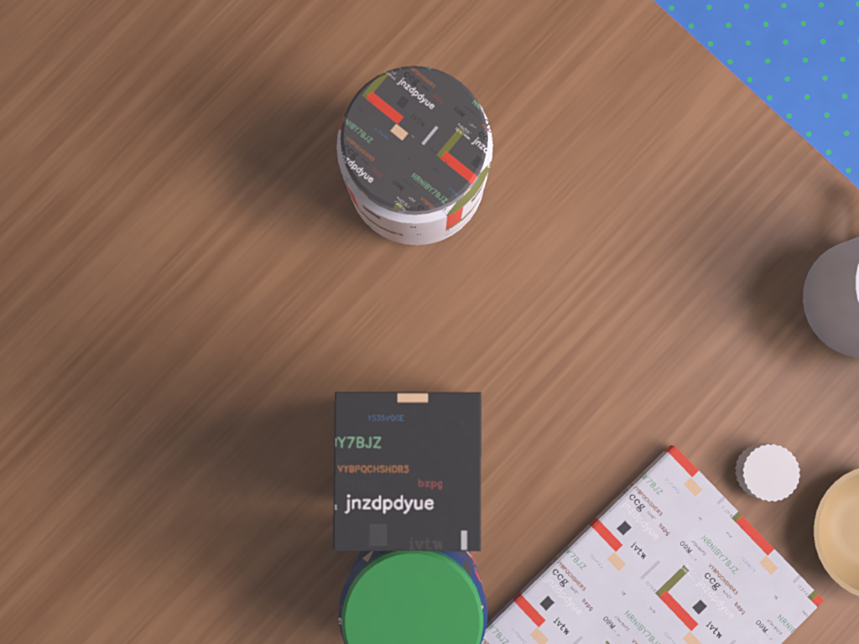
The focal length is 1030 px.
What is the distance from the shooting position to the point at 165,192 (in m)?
0.659

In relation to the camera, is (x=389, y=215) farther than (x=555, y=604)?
No

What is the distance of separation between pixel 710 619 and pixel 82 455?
0.400 meters

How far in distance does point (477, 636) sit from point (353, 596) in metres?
0.068

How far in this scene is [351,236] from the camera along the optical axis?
2.155 feet

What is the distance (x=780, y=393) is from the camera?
2.131 feet

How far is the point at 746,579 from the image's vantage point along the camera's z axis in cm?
62.9

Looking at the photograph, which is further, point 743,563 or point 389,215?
point 743,563

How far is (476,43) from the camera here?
0.666 meters

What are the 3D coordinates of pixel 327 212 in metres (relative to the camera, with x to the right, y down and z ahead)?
(-0.065, -0.070, 0.658)

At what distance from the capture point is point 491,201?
658 millimetres

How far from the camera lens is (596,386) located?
65.0cm

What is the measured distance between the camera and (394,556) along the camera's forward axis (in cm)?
54.2

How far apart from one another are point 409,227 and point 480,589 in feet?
0.667

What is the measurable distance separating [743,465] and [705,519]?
4.0cm

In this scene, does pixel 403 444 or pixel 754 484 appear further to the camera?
pixel 754 484

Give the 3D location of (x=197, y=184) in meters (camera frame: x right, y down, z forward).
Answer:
(-0.148, -0.088, 0.659)
